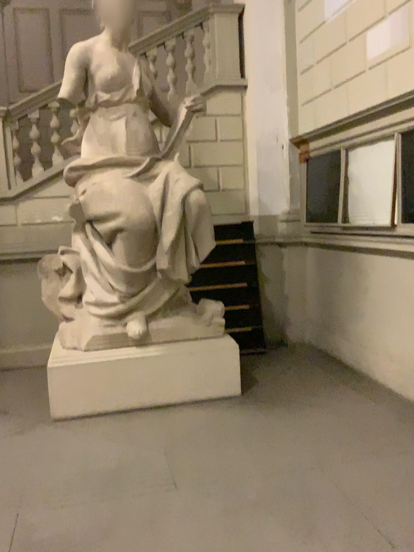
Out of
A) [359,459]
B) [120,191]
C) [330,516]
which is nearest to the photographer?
[330,516]

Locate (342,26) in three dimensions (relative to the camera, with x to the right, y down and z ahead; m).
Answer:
(1.27, -2.34, 4.87)

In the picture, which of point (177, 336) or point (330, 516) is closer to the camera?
point (330, 516)

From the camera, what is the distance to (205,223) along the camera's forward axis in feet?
13.9

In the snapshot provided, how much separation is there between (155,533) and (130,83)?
136 inches

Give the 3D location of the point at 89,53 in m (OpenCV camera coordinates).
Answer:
(-1.00, -1.89, 4.39)

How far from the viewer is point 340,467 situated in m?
3.31

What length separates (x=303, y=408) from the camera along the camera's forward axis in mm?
4319

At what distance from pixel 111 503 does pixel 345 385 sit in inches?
102

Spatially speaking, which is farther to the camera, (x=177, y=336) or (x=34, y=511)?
(x=177, y=336)

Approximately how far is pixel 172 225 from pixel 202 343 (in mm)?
1072

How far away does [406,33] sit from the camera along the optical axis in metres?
3.91

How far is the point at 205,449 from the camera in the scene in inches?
143

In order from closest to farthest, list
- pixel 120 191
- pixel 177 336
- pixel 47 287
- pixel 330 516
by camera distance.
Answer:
1. pixel 330 516
2. pixel 120 191
3. pixel 177 336
4. pixel 47 287

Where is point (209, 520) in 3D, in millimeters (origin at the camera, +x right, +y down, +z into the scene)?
(14, 1282, 2783)

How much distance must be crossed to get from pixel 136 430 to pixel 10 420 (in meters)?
1.12

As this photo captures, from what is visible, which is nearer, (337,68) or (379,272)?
(379,272)

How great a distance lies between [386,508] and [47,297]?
11.0ft

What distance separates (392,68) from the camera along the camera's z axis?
410 centimetres

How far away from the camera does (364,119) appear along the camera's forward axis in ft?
14.8

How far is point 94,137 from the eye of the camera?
4.41 m

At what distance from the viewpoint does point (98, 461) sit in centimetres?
352

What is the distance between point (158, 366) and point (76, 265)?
45.3 inches
